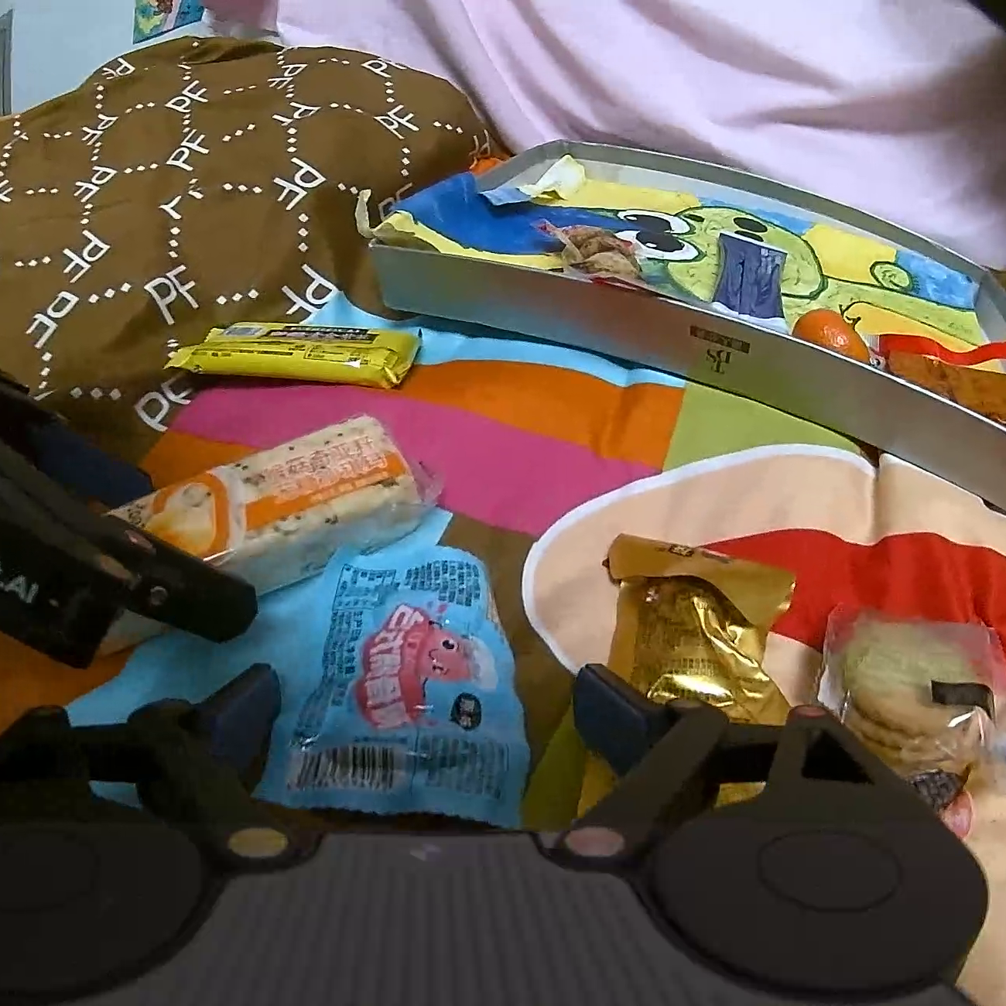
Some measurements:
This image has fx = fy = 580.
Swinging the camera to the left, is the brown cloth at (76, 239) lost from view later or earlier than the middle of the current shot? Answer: later
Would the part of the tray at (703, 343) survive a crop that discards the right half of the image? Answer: no
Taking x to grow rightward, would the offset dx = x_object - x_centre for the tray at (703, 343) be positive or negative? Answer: positive
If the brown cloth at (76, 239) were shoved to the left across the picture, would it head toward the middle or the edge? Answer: the edge
